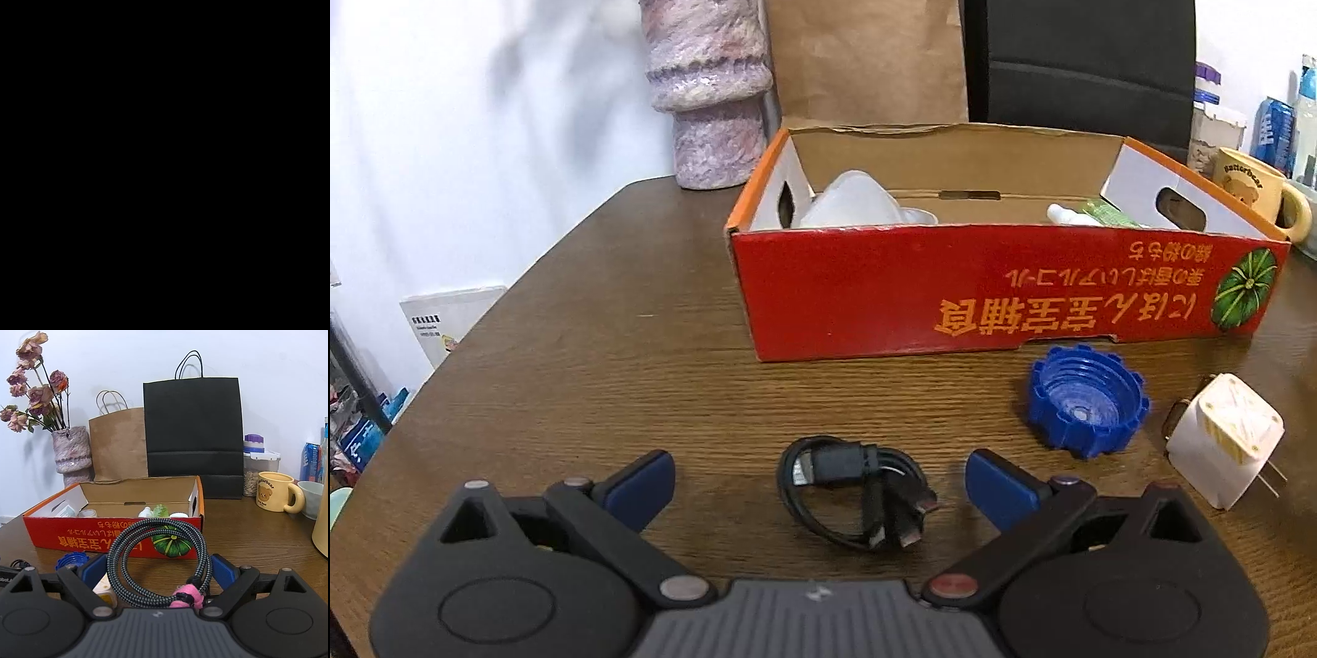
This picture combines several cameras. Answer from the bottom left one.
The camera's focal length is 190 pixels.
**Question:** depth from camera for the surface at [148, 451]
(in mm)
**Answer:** About 500 mm.

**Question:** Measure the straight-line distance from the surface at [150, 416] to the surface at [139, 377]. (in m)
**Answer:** About 0.202 m.

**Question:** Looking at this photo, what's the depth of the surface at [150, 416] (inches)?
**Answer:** About 18.5 in.

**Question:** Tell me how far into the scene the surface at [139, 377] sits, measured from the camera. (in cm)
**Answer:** About 53.6 cm.

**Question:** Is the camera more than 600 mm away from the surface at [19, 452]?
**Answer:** Yes.

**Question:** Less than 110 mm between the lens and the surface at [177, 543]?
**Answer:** No.

